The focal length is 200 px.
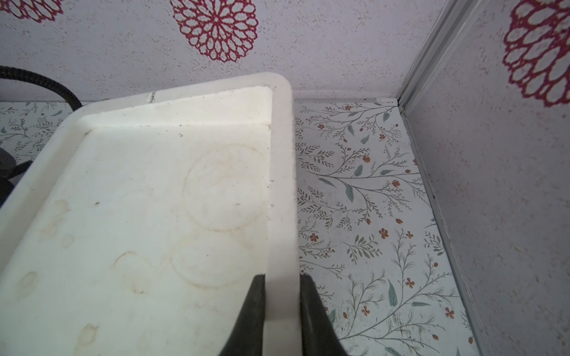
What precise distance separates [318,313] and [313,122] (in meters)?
0.459

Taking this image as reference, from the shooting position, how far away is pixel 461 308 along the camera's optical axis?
31.3 cm

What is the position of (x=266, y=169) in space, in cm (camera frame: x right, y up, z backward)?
(-1.1, 0.3, -13.9)

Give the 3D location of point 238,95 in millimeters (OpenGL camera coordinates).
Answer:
(-32, 54, -147)

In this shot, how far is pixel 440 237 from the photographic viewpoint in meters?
0.363

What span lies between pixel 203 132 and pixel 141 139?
0.175ft

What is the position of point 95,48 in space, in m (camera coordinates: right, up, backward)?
(-0.435, 0.274, -0.463)

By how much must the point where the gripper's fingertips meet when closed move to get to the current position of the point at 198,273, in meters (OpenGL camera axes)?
(-0.049, -0.003, -0.020)

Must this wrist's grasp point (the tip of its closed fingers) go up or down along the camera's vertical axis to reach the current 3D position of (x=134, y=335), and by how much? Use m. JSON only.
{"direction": "down", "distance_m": 0.029}

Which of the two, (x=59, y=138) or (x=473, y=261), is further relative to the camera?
(x=473, y=261)

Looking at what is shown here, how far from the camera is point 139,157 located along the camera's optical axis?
0.518 ft

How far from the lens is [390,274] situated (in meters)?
0.337

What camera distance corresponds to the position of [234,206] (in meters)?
0.131

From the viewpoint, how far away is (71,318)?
0.113 meters

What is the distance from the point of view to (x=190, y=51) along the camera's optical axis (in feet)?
1.528

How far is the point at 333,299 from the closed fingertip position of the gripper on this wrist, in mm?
279

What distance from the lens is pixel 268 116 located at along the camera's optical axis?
0.500 feet

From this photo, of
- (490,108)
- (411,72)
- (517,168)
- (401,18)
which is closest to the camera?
(517,168)

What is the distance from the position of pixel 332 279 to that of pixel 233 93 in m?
0.314

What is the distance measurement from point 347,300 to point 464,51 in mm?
476

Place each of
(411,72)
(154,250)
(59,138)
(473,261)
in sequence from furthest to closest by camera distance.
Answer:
(411,72) → (473,261) → (59,138) → (154,250)

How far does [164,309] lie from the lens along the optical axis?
0.109m

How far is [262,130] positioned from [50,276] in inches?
6.35

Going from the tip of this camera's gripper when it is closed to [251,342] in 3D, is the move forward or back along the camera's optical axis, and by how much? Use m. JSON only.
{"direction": "back", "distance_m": 0.038}

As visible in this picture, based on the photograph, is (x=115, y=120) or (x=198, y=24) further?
(x=198, y=24)

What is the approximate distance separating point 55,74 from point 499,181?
99.2 cm

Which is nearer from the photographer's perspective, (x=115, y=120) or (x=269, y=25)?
(x=115, y=120)
